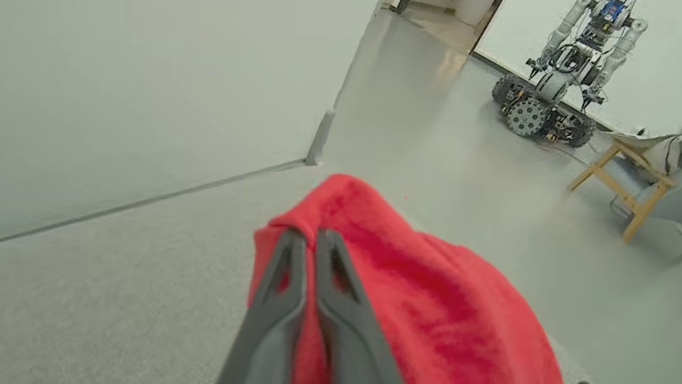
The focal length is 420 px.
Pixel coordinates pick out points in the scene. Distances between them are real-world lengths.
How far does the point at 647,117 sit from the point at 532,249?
1.872m

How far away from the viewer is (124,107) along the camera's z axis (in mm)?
667

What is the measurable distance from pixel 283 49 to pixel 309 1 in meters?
0.105

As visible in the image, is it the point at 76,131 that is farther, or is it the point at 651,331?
the point at 651,331

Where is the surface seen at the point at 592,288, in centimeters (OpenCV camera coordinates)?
(89.0, 34.5, 152.0)

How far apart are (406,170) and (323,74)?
2.564ft

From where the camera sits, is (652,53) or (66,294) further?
(652,53)

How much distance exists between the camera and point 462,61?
11.897 ft

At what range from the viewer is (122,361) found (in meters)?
0.272

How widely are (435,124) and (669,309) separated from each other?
4.172 feet

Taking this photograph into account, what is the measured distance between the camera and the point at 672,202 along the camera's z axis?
1.776 metres

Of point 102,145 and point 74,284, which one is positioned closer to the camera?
point 74,284

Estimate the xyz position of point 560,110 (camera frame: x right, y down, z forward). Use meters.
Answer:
(1.253, -0.465, 2.515)

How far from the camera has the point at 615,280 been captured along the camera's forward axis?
1.635 m

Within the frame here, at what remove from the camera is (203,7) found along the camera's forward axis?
0.668 metres

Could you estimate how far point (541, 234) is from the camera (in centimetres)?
171.1

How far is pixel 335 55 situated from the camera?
1.032 metres

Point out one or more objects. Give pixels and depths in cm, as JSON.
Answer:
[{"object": "chair", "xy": [651, 182], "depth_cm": 188.8}]
